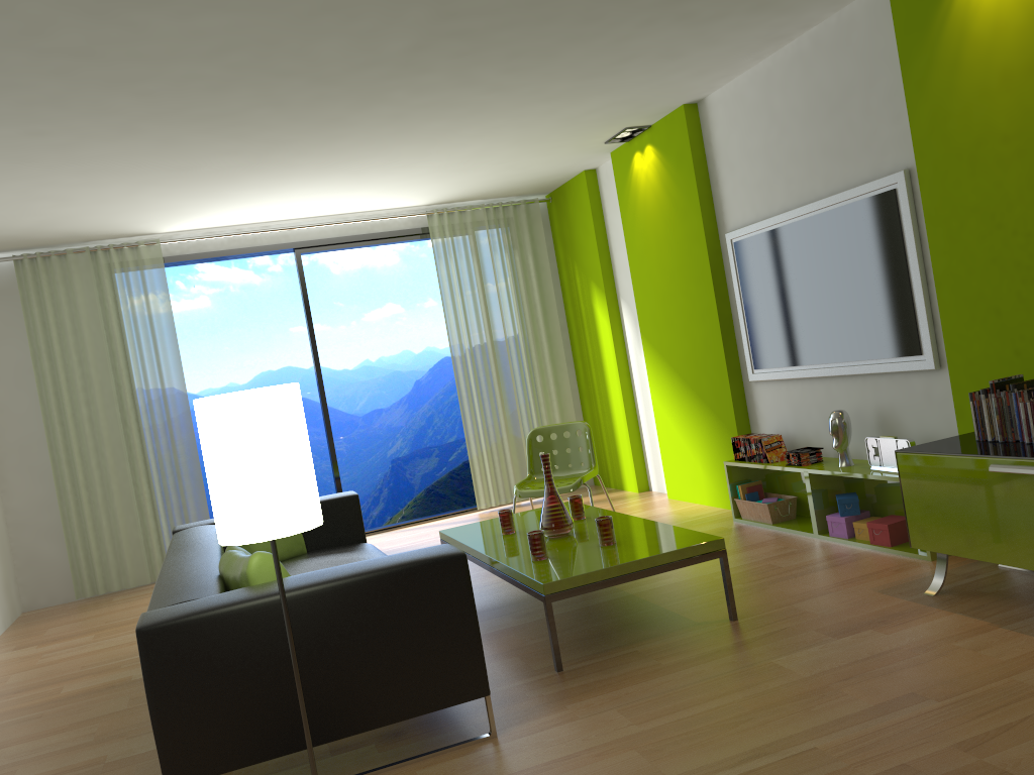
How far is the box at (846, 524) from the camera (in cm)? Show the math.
Endpoints: (825, 519), (870, 516)
Actual size ≈ 23.3 cm
Size in pixels = √((870 - 825)² + (519 - 516)²) = 45 px
Focal length ≈ 900 px
Depth = focal length · actual size / size in pixels = 900 · 23.3 / 45 = 466.0 cm
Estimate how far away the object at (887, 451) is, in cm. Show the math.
Endpoints: (865, 444), (915, 444)
Actual size ≈ 23.7 cm
Size in pixels = 915 - 865 = 50 px
Depth = focal length · actual size / size in pixels = 900 · 23.7 / 50 = 426.6 cm
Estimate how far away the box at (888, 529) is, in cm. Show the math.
Endpoints: (868, 530), (908, 530)
Actual size ≈ 19.5 cm
Size in pixels = 908 - 868 = 40 px
Depth = focal length · actual size / size in pixels = 900 · 19.5 / 40 = 438.8 cm
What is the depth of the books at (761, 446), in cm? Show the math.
Endpoints: (732, 448), (786, 448)
Actual size ≈ 32.0 cm
Size in pixels = 786 - 732 = 54 px
Depth = focal length · actual size / size in pixels = 900 · 32.0 / 54 = 533.3 cm
